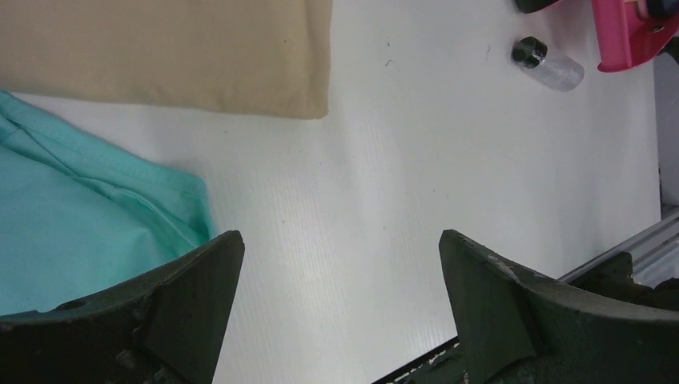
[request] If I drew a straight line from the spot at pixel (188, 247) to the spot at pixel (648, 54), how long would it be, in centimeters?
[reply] About 48.6 centimeters
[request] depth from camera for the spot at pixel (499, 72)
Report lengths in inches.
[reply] About 15.6 inches
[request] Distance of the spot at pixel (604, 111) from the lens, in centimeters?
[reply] About 49.4 centimeters
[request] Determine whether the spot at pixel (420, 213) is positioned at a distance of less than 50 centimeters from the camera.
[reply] Yes
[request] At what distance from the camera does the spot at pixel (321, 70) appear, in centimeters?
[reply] About 28.2 centimeters
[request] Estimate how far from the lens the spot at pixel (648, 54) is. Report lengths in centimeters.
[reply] About 36.3 centimeters
